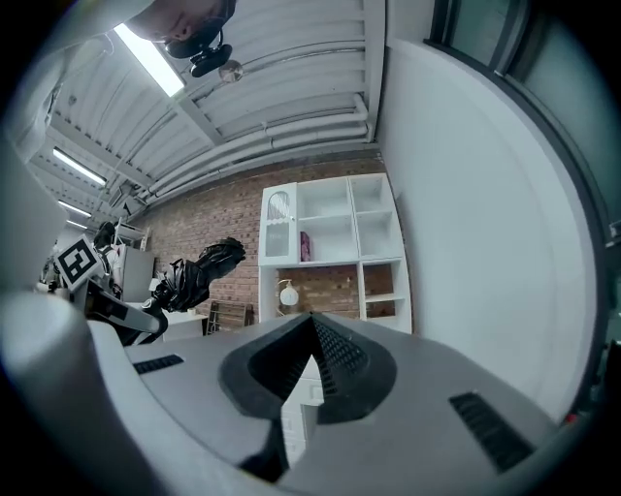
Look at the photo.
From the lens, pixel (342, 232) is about 1.238 metres away.
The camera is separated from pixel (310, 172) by 1.555 metres.
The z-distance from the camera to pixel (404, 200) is 1.127 metres.
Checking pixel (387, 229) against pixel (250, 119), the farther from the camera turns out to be pixel (250, 119).
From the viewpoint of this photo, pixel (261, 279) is 1.024 metres away.
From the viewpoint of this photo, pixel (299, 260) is 1.014 metres away.
